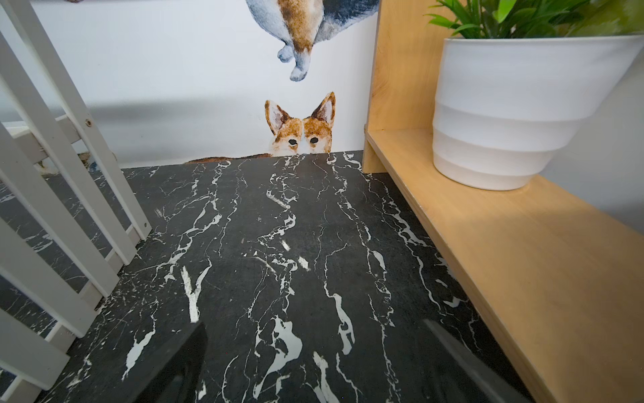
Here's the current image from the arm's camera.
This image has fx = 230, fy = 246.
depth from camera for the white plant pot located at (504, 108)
17.2 cm
